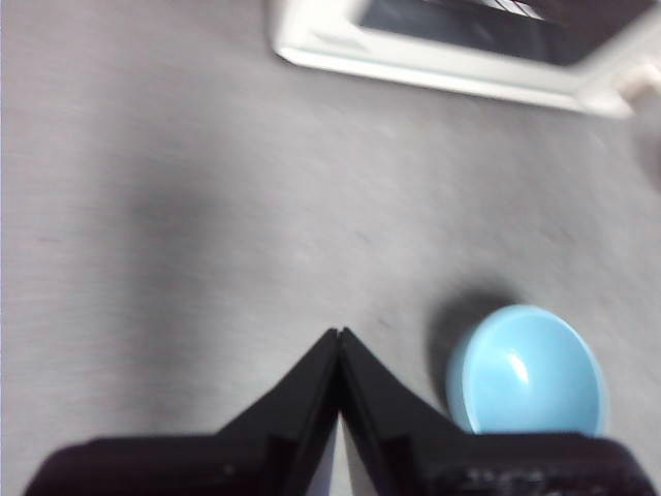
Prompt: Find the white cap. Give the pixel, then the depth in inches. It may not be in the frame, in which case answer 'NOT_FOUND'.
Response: NOT_FOUND

Prompt: At which pixel can you see a bowl, and how far away, in inches? It may not be in the frame, in which case answer 'NOT_FOUND'.
Response: (527,375), 15 in

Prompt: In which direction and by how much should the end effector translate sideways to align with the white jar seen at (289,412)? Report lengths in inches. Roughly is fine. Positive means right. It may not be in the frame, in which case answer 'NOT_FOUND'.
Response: NOT_FOUND

